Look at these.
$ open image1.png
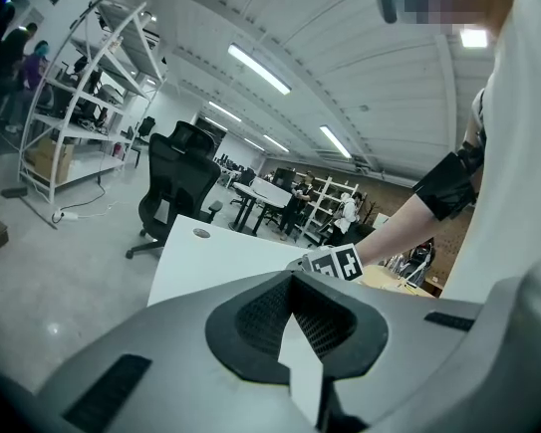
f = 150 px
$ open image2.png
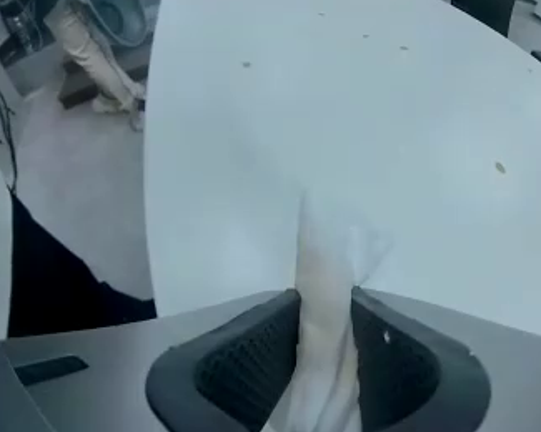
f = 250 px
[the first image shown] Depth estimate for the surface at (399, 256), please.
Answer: 3.4 feet
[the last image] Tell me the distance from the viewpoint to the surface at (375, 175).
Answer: 0.5 feet
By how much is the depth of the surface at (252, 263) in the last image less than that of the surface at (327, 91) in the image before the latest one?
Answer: 5.9 feet
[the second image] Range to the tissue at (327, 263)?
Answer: 0.4 feet
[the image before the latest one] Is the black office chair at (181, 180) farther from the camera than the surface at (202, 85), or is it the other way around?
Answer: the surface at (202, 85)
